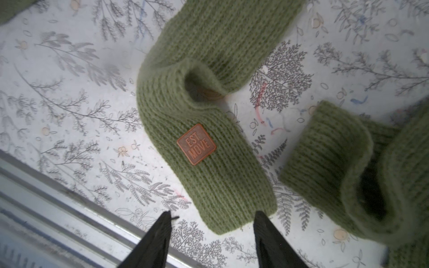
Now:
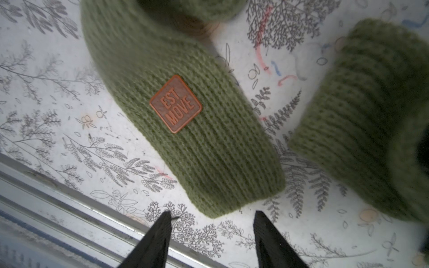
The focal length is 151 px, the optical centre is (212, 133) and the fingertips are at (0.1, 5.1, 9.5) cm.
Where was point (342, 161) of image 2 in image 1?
[315, 192]
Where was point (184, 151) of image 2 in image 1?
[200, 179]
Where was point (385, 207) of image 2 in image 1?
[350, 228]
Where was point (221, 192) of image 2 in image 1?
[227, 212]
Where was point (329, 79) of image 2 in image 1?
[304, 135]
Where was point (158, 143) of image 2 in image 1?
[180, 171]
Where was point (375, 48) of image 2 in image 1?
[330, 121]
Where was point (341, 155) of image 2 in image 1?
[314, 188]
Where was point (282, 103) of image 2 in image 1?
[274, 146]
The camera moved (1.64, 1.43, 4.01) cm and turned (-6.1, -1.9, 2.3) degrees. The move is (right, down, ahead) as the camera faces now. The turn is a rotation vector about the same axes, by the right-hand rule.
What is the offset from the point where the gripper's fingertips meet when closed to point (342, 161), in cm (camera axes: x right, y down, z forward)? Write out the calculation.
In image 1: (315, 192)
Lens distortion: small
With the camera's turn undone = (315, 192) rotated by (6.1, 1.9, -2.3) degrees = (321, 171)
Parallax in x = 321 - 342 = -21 px
Pixels from centre = 321 - 212 = 109 px
Depth = (focal length × move right - pixels from centre × move ahead) / parallax = (151 × 1.64 - 109 × 4.01) / (-21) = (247.64 - 437.09) / (-21) = -189.45 / (-21) = 9.0 cm
Right of the camera = (x - centre x) × depth / focal length = (342 - 212) × 9.0 / 151 = 7.7 cm
Down from the camera = (y - centre y) × depth / focal length = (161 - 133) × 9.0 / 151 = 1.7 cm
From the fingertips = (right, down, depth) - fingertips = (7.7, 1.7, 9.0) - (0.1, 5.1, 9.5) = (7.6, -3.4, -0.5) cm
Between the fingers? no
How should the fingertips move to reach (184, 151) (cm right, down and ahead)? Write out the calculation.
In image 1: (200, 179)
Lens distortion: small
With the camera's turn undone = (200, 179) rotated by (6.1, 1.9, -2.3) degrees = (207, 162)
Parallax in x = 207 - 184 = 23 px
Pixels from centre = 207 - 212 = -5 px
Depth = (focal length × move right - pixels from centre × move ahead) / parallax = (151 × 1.64 - (-5) × 4.01) / 23 = (247.64 - (-20.05)) / 23 = 267.69 / 23 = 11.6 cm
Right of the camera = (x - centre x) × depth / focal length = (184 - 212) × 11.6 / 151 = -2.2 cm
Down from the camera = (y - centre y) × depth / focal length = (151 - 133) × 11.6 / 151 = 1.4 cm
From the fingertips = (right, down, depth) - fingertips = (-2.2, 1.4, 11.6) - (0.1, 5.1, 9.5) = (-2.3, -3.7, 2.1) cm
Between the fingers? no
